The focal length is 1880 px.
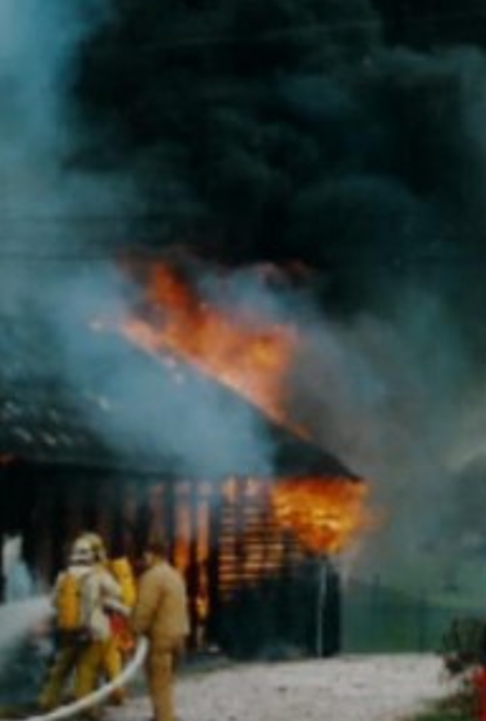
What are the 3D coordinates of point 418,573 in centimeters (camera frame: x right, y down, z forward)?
(390, 471, 4225)

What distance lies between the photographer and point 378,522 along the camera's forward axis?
39.5 metres

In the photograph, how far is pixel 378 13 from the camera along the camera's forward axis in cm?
4093

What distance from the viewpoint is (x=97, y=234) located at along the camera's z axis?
3349 centimetres

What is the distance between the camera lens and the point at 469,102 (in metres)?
39.6

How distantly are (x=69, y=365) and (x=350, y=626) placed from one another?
832cm

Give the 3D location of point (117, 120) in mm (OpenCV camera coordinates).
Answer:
(-2453, -4704, 36623)

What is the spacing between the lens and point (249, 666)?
22.9 metres

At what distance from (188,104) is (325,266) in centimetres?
412

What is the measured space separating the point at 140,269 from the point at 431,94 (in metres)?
10.4

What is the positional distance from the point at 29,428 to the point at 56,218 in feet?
33.0

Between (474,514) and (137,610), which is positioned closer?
(137,610)

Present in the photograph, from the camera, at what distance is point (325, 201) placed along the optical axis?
117ft

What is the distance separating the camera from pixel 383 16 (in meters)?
41.2

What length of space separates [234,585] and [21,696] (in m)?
5.30

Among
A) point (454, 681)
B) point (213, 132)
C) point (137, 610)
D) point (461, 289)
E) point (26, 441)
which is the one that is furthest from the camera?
point (461, 289)

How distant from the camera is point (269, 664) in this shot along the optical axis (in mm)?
23521

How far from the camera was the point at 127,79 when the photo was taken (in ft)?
123

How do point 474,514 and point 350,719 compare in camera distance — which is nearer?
point 350,719

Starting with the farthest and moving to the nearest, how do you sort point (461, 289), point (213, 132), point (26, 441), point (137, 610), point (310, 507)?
point (461, 289)
point (213, 132)
point (310, 507)
point (26, 441)
point (137, 610)

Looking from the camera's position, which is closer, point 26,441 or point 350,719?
point 350,719

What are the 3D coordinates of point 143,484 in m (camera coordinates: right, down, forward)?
(-1.41, 1.74, 26.66)

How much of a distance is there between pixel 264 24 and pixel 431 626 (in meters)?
12.5
